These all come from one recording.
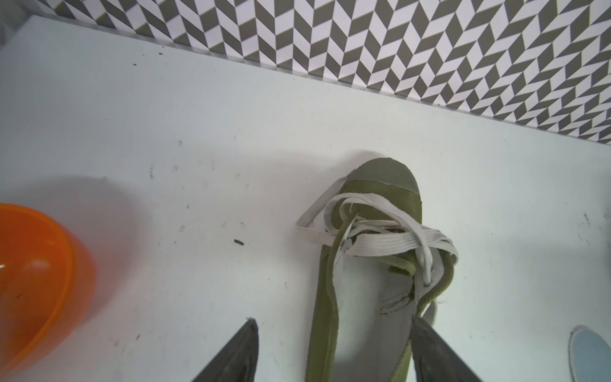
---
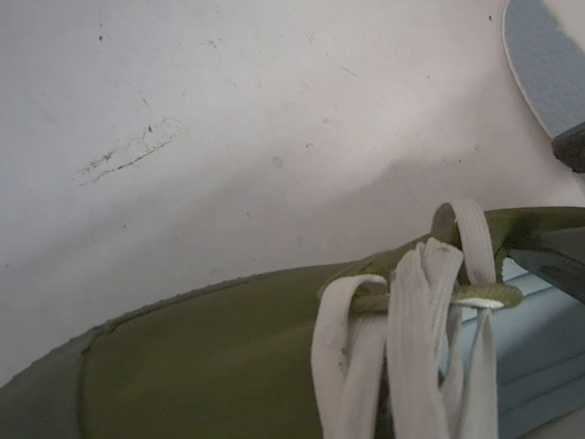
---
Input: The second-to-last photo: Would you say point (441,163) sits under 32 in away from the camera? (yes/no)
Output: Yes
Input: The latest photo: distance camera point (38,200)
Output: Approx. 7.4 in
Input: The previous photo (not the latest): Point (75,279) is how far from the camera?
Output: Approx. 5.8 in
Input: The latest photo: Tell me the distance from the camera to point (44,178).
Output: Approx. 7.4 in
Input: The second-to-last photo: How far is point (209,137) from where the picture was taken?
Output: Approx. 10.6 in
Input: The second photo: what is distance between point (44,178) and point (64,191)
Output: Approx. 0.3 in
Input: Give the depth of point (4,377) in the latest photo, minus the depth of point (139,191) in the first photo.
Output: -1.8 in
